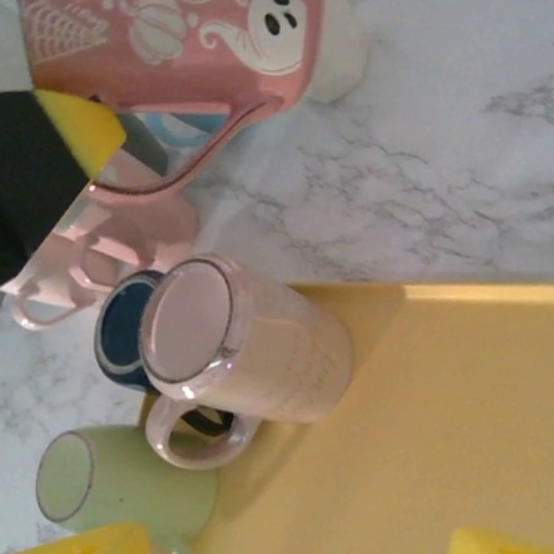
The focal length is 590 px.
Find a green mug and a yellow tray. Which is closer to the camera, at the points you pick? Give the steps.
Green mug: pixel (103, 476), depth ≈ 35.7 cm
Yellow tray: pixel (530, 413), depth ≈ 31.8 cm
Compare the depths: 31.8 < 35.7
Closer: yellow tray
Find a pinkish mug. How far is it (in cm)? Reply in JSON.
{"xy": [238, 42], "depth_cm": 23.4}
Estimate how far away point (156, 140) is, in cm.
56.3
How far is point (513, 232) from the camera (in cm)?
35.5
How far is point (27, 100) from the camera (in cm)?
21.0
